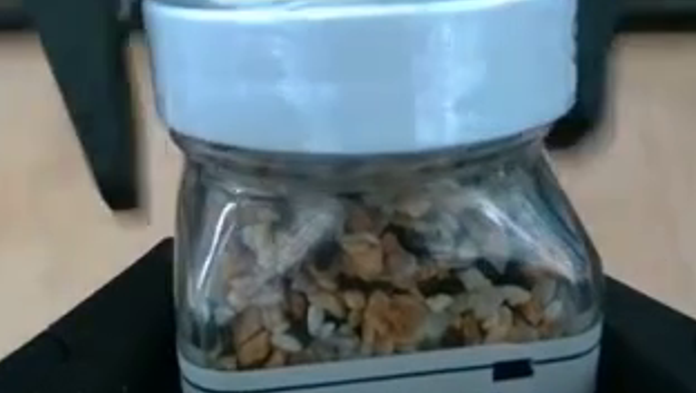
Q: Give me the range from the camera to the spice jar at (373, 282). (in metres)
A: around 0.068 meters
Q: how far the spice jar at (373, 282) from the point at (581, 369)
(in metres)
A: around 0.023 meters
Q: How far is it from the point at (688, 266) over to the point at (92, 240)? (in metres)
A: around 0.288 meters
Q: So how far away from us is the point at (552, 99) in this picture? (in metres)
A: around 0.070 meters
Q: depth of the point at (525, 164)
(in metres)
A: around 0.073 meters
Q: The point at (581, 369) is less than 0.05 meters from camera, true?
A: no
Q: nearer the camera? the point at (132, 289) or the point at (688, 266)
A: the point at (132, 289)
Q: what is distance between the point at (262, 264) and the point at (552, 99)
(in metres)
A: around 0.032 meters
